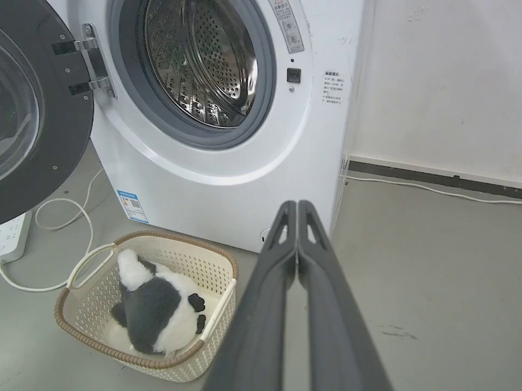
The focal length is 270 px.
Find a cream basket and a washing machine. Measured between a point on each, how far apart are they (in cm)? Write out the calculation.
Cream basket: at (194, 258), depth ≈ 60.4 cm
Washing machine: at (206, 134), depth ≈ 57.6 cm
Gap in the image plane ≈ 27.7 cm
Depth gap = 60.4 − 57.6 = 2.8 cm
Distance = √(gap in the image plane² + depth gap²) = √(27.7² + 2.8²) = 27.8 cm
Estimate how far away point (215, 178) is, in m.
0.610
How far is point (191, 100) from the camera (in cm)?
65.0
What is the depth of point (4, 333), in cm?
55.6
